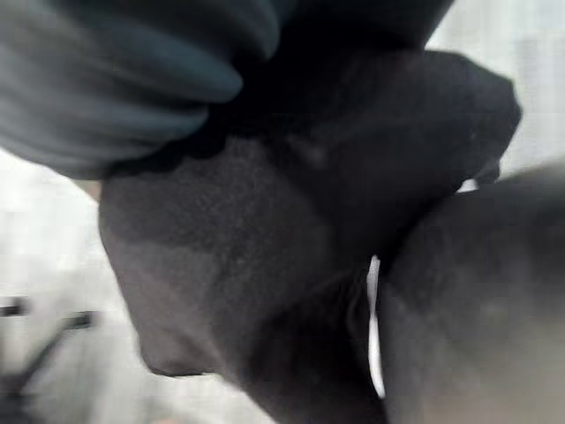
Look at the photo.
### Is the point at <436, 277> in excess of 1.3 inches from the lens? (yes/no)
yes

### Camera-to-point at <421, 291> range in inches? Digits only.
3

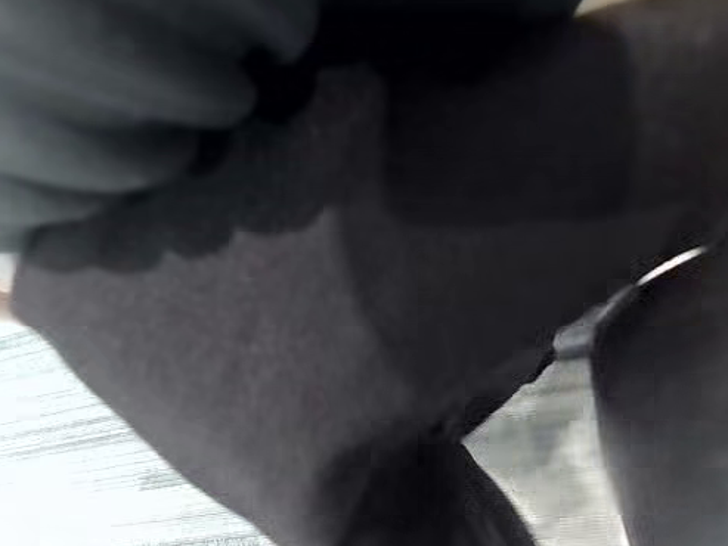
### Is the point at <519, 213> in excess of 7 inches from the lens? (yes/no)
no

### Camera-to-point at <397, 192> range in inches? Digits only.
3

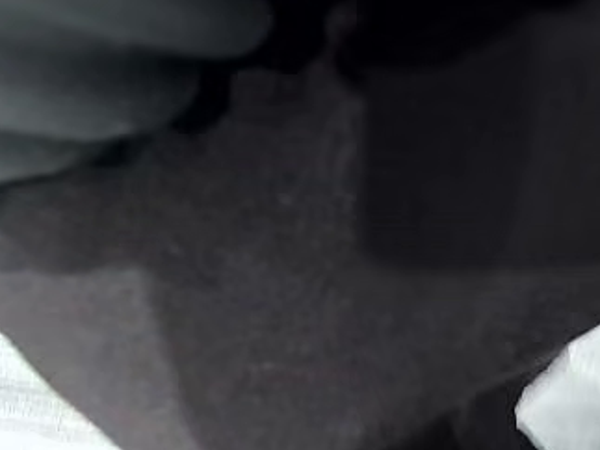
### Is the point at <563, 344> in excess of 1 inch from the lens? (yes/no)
yes

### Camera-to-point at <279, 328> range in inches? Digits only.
3

